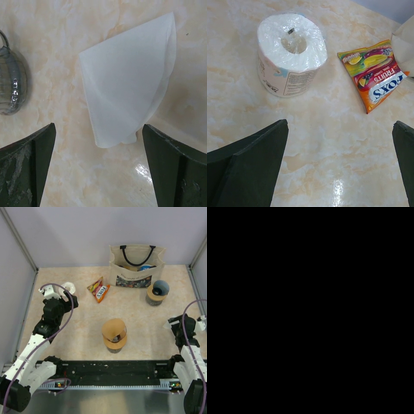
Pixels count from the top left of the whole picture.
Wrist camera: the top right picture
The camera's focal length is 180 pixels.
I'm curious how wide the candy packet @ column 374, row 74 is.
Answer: Around 9.9cm across.
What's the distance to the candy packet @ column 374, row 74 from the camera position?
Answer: About 38.8cm from the camera.
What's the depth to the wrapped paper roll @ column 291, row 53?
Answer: I'd say 26.4cm.
